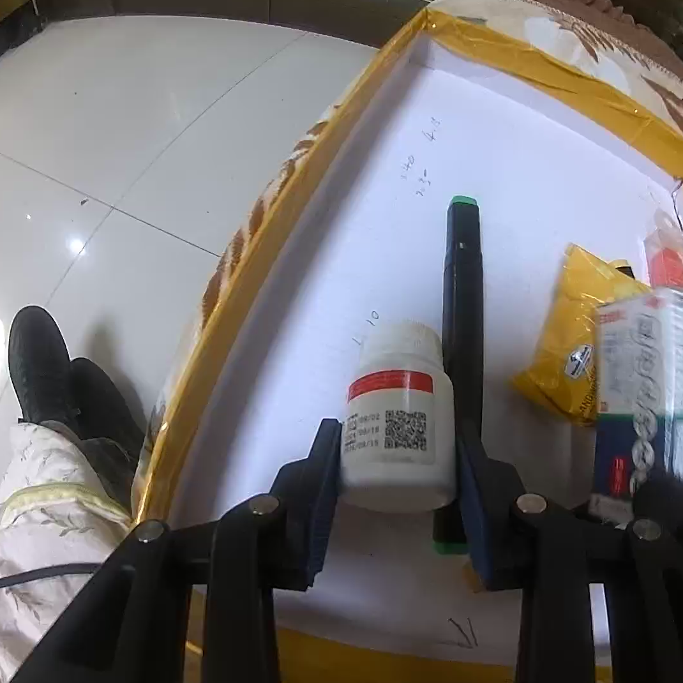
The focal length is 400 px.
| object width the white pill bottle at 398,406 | 3 centimeters |
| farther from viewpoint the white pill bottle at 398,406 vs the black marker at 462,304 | the black marker |
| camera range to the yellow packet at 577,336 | 15 centimeters |
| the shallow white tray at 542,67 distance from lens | 20 centimeters |
